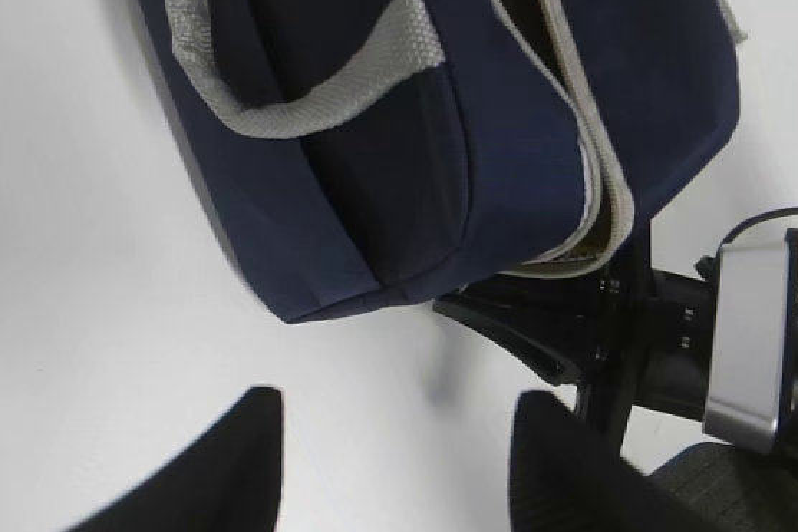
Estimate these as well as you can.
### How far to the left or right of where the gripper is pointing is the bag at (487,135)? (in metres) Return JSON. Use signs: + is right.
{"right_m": 0.024}

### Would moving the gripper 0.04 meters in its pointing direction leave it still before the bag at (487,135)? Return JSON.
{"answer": true}

